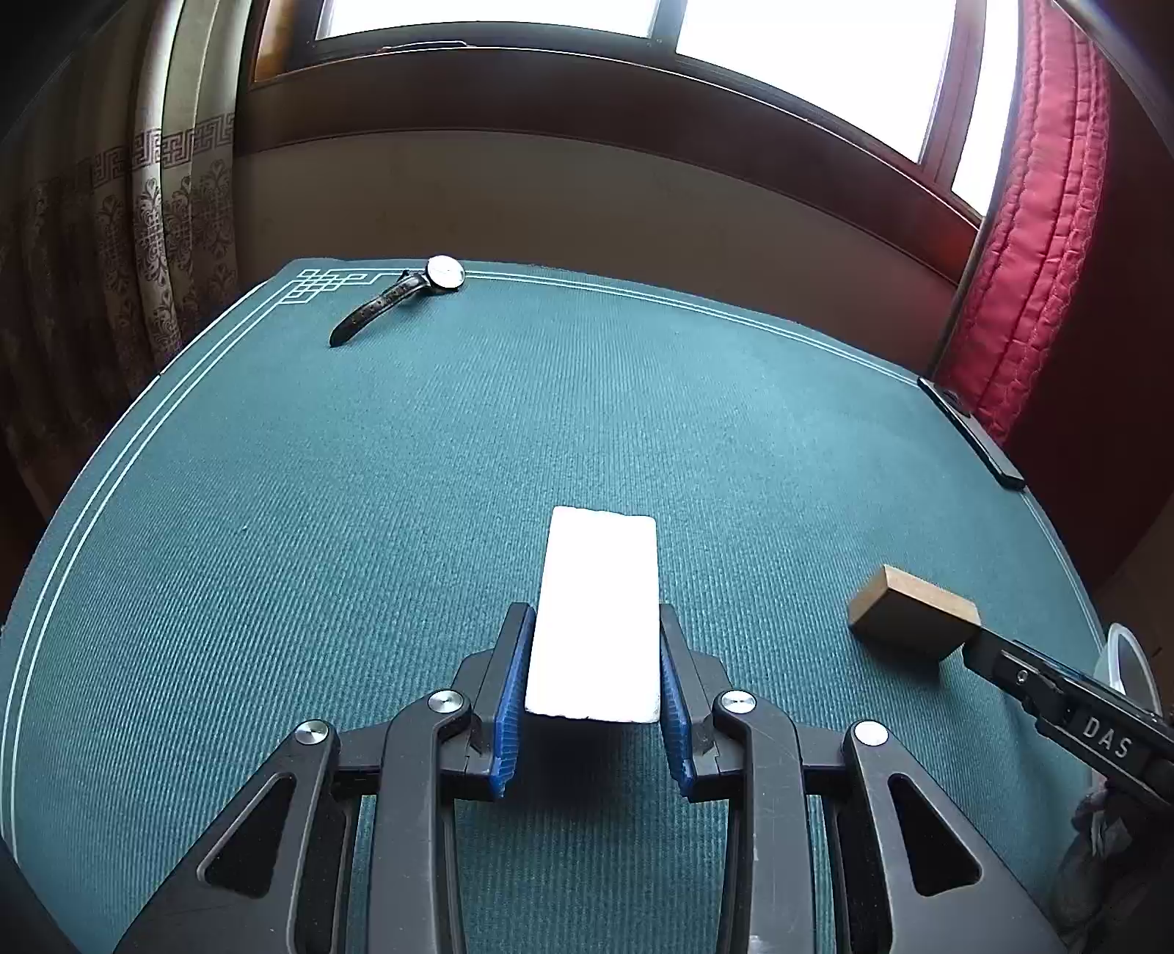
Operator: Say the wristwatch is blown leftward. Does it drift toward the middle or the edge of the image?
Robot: the edge
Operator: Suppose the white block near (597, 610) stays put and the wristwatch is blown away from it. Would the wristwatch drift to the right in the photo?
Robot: no
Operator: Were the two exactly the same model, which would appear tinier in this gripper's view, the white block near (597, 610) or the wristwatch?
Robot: the wristwatch
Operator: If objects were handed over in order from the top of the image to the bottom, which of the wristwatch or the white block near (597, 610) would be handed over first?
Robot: the wristwatch
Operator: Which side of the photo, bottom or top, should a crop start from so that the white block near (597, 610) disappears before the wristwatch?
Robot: bottom
